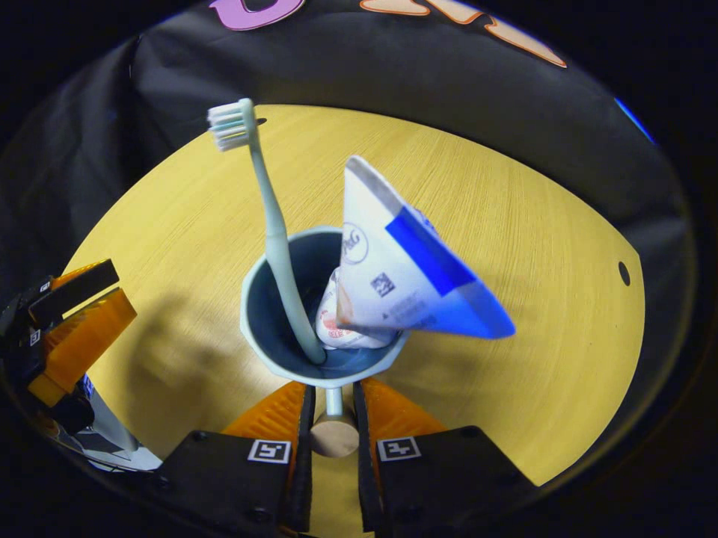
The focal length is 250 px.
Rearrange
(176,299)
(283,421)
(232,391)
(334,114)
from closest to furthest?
(283,421), (232,391), (176,299), (334,114)

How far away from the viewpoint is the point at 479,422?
148 mm

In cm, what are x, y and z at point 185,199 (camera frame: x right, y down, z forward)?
(-24.6, -11.7, 26.7)

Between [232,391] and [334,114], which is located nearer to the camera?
[232,391]

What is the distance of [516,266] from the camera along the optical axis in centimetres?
22.0

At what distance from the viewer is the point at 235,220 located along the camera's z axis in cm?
24.6

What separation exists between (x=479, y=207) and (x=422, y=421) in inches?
10.43

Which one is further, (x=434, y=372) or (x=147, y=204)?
(x=147, y=204)

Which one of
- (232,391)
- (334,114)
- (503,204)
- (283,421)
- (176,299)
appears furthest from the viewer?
(334,114)

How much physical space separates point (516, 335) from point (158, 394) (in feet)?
1.19

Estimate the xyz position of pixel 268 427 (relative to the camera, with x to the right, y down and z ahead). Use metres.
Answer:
(-0.035, 0.074, 0.073)

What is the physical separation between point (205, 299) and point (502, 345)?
0.29m

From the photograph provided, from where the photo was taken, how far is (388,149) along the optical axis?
311 mm

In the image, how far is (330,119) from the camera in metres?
0.37

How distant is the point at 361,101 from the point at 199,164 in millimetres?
338

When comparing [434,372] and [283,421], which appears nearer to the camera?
[283,421]

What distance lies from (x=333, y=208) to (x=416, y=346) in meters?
0.18

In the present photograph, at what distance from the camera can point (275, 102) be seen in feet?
1.41

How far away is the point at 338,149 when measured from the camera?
0.31m

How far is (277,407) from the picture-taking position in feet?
0.29

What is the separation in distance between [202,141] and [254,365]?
512mm

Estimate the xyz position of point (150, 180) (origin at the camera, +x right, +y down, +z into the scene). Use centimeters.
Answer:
(-39.7, -20.4, 30.3)

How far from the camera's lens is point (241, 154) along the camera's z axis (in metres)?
0.32
